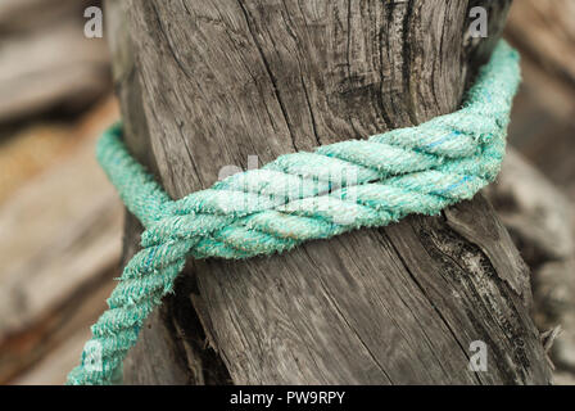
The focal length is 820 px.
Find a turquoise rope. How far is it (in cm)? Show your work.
Pixel: (295, 203)
Opposite edges: (68, 376), (507, 114)
Apparent size = √((507 - 68)² + (376 - 114)²) = 511 px
Actual size ≈ 26.0 cm
Distance from the camera = focal length · actual size / apparent size = 820 · 26.0 / 511 = 41.7 cm
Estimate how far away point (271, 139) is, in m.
0.43
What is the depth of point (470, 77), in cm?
48.7
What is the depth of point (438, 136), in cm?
41.8
